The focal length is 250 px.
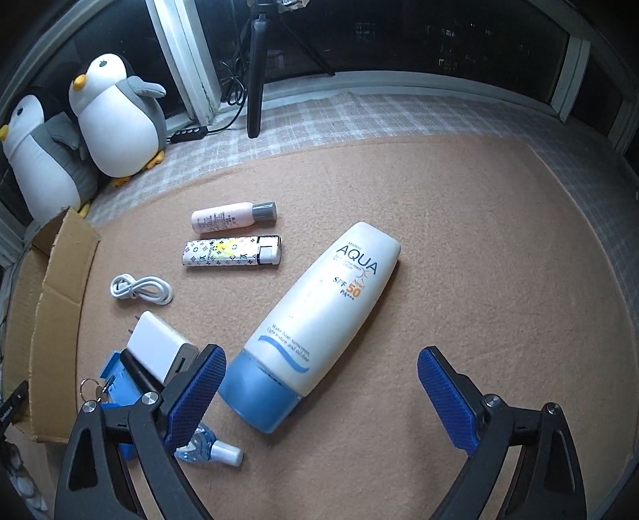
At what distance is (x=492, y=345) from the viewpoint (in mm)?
136

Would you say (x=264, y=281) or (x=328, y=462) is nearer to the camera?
(x=328, y=462)

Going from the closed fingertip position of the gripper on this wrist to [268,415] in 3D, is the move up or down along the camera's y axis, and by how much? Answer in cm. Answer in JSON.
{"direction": "down", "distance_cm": 3.4}

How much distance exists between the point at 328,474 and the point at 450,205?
225mm

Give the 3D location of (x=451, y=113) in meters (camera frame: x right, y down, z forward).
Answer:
(0.200, -0.249, 0.275)

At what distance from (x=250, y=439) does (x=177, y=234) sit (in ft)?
0.604

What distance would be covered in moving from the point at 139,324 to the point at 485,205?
0.306m

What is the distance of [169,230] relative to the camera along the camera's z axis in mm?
205

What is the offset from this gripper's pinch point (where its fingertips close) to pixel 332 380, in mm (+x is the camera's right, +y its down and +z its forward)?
(6, 25, 10)

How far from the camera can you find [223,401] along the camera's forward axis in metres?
0.137

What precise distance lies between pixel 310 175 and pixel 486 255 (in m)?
0.170

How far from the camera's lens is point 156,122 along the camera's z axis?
233 millimetres

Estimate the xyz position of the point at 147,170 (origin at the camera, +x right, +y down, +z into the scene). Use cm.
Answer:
(-25.3, -15.6, 27.0)

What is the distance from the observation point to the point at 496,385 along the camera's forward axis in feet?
0.407

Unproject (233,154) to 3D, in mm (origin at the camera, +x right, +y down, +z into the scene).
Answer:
(-101, -143, 250)

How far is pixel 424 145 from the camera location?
0.757ft

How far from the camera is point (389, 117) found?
26.6cm

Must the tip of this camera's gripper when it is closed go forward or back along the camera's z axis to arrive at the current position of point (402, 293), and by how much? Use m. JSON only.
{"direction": "forward", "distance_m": 0.031}

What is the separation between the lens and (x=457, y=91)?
321 mm

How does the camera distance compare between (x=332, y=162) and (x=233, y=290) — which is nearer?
(x=233, y=290)

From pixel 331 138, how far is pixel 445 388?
0.865 ft

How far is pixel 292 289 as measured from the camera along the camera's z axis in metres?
0.144

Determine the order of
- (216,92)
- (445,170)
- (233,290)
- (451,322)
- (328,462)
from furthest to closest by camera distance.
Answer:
(216,92)
(445,170)
(233,290)
(451,322)
(328,462)

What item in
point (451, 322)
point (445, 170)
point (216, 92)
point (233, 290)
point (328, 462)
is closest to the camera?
point (328, 462)

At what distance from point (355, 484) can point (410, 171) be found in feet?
0.840

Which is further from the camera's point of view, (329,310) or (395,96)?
(395,96)

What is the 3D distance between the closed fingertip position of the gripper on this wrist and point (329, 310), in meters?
0.020
